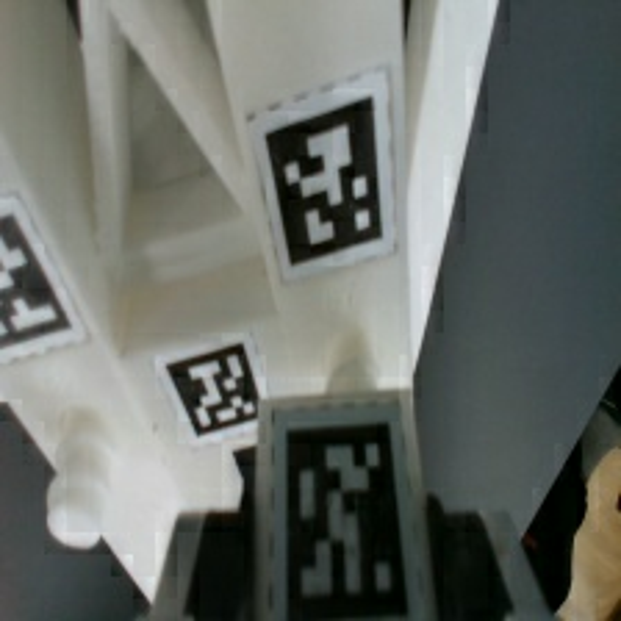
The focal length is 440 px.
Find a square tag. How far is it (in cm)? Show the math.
Location: (325, 159)
Opposite edges: (263, 190), (391, 163)
Size in the image = sqrt((391 - 263)^2 + (190 - 163)^2) = 131 px
Real size: about 2.6 cm
Distance = focal length * real size / size in the image = 440 * 2.6 / 131 = 8.7 cm
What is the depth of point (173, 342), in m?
0.109
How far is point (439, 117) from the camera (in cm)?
15.9
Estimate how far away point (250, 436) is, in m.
0.130
